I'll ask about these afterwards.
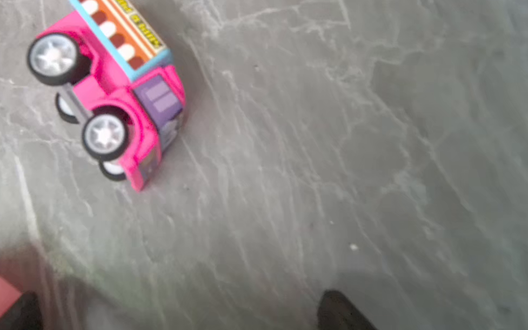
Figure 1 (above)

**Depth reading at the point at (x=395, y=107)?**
~12 cm

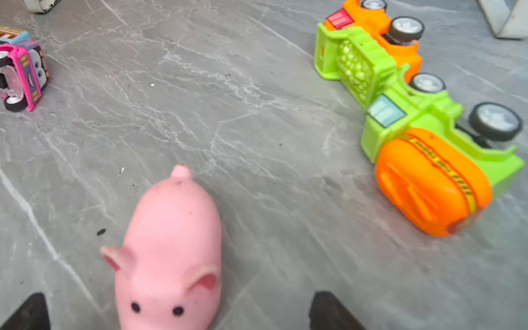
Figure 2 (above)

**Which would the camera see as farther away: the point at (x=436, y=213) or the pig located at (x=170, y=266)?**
the point at (x=436, y=213)

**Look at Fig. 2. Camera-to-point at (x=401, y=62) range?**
~16 cm

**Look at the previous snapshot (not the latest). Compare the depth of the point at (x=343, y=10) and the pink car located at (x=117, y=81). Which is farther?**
the point at (x=343, y=10)

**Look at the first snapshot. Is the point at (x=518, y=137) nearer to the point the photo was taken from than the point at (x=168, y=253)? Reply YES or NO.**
NO

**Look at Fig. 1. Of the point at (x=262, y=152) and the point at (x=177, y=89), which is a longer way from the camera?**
the point at (x=262, y=152)

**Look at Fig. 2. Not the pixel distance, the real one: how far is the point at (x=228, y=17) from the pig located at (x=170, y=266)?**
~17 cm

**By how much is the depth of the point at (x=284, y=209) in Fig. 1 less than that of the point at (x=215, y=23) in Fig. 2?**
10 cm

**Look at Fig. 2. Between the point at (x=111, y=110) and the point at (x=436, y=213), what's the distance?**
~13 cm

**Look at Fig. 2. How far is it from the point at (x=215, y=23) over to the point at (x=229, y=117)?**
~8 cm

